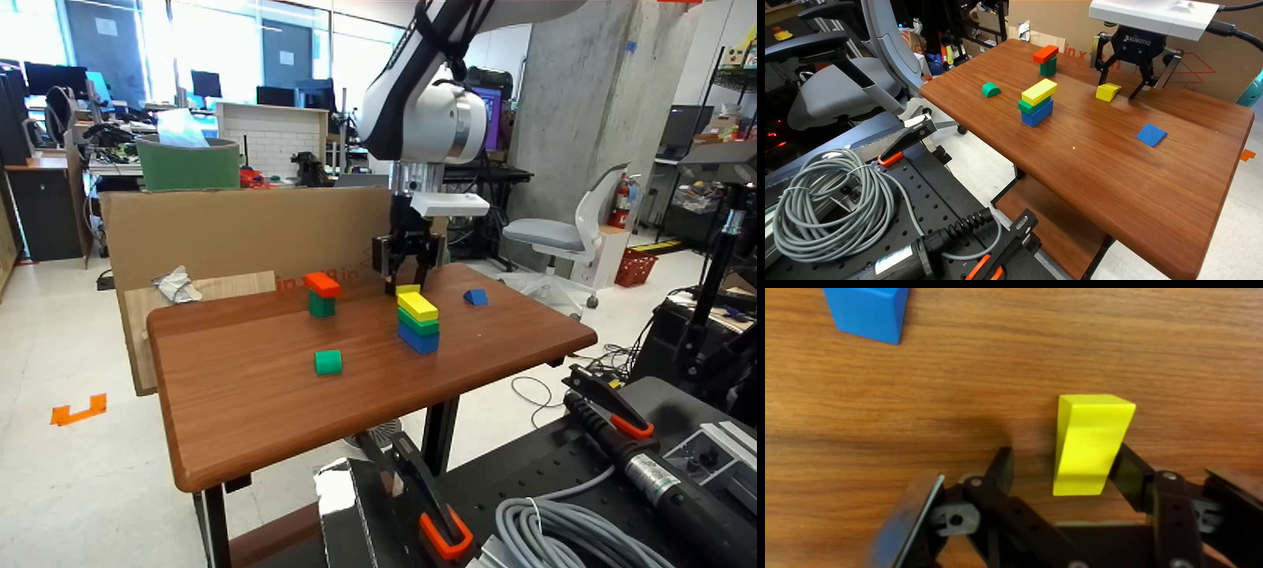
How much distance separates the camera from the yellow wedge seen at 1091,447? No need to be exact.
Estimated at 6 in.
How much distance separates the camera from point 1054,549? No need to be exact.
Estimated at 3 in.
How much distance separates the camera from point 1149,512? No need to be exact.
Estimated at 4 in.
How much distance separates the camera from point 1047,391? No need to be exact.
Estimated at 7 in.
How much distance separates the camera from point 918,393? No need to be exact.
Estimated at 6 in.
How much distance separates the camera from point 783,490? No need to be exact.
Estimated at 7 in.
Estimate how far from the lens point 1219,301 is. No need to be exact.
Roughly 6 in.
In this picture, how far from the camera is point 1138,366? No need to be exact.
Somewhere near 7 in.
